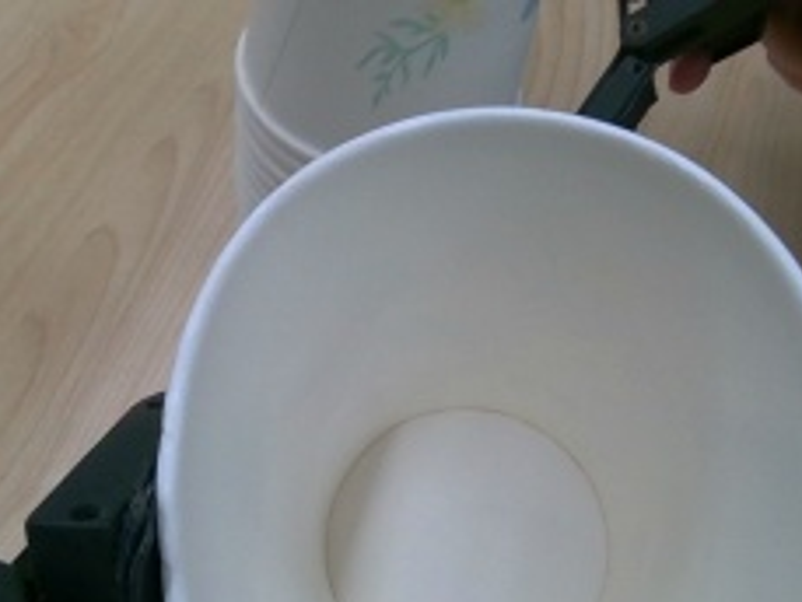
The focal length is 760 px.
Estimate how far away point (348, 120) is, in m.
0.167
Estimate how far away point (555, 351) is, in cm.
11.5
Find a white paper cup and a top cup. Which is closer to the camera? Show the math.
White paper cup: pixel (513, 477), depth: about 13.5 cm
Top cup: pixel (355, 61), depth: about 15.5 cm
Comparison: 13.5 < 15.5
Closer to the camera: white paper cup
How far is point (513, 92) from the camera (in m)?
0.178
